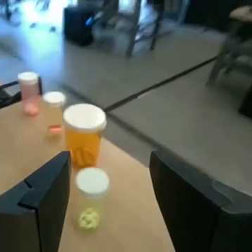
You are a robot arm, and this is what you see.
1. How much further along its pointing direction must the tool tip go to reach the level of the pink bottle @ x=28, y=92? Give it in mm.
214 millimetres
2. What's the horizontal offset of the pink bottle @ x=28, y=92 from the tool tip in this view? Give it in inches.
4.0 inches left
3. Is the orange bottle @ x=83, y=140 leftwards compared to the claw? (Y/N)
Y
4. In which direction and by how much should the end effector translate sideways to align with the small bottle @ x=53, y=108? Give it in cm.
5.9 centimetres left
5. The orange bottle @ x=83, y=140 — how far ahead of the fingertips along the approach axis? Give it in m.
0.116 metres
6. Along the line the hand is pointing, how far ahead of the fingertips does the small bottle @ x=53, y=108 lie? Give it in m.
0.162 metres
